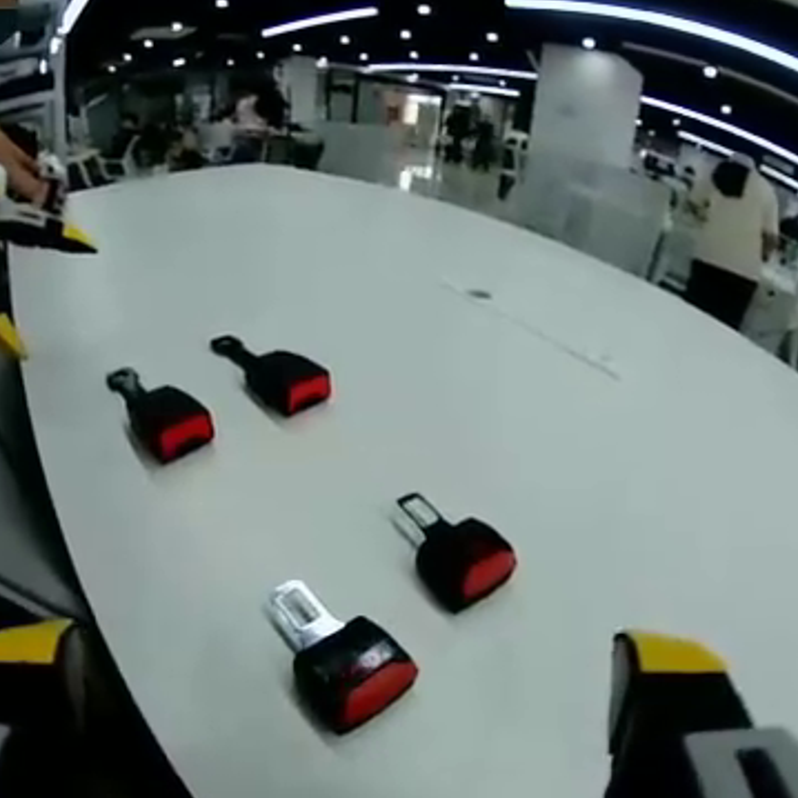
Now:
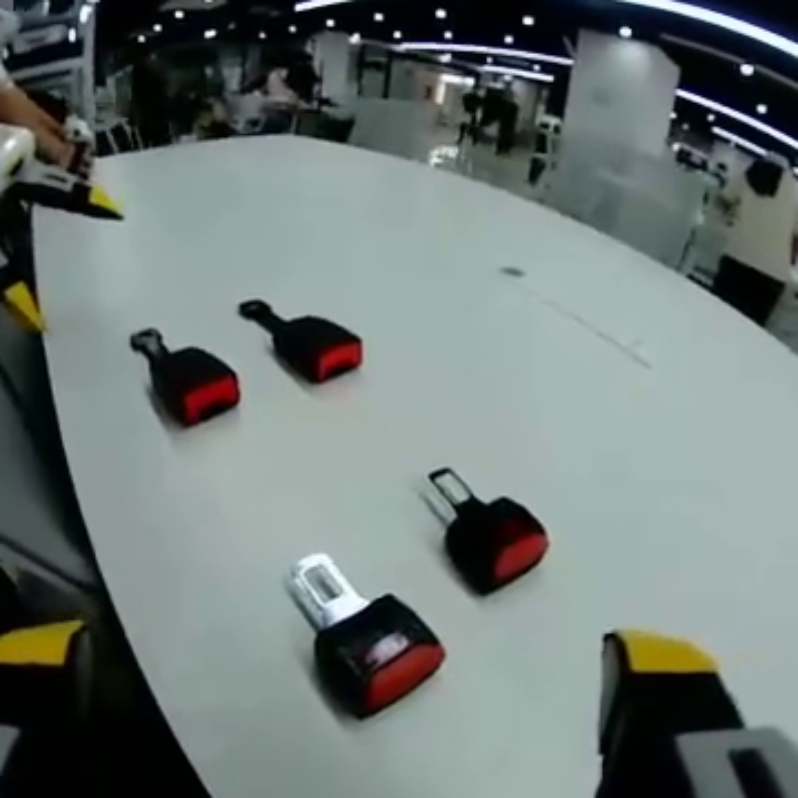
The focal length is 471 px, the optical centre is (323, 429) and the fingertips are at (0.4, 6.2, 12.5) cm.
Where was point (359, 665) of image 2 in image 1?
[336, 683]
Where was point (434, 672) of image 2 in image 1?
[408, 688]
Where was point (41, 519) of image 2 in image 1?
[27, 554]
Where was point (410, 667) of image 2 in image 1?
[384, 684]
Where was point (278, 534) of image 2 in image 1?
[255, 564]
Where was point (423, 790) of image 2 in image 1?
out of view
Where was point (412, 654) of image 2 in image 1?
[386, 672]
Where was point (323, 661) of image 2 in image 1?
[301, 680]
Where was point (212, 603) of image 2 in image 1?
[194, 630]
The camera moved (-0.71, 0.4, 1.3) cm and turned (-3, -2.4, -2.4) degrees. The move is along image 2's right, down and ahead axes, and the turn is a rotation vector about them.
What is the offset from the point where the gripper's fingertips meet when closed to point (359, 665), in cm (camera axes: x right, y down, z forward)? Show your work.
In image 1: (336, 683)
Lens distortion: too large to triangulate
Depth ≈ 18.7 cm
Right of the camera ≈ 1.6 cm
Down from the camera ≈ 10.3 cm
From the fingertips = (right, down, depth) - fingertips = (1.6, 10.3, 18.7) - (0.4, 6.2, 12.5) = (1.2, 4.1, 6.2) cm
Between the fingers? no
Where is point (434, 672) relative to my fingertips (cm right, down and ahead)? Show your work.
In image 1: (408, 688)
Lens distortion: too large to triangulate
Depth ≈ 20.0 cm
Right of the camera ≈ 5.3 cm
Down from the camera ≈ 11.6 cm
From the fingertips = (right, down, depth) - fingertips = (5.3, 11.6, 20.0) - (0.4, 6.2, 12.5) = (4.9, 5.4, 7.5) cm
Between the fingers? no
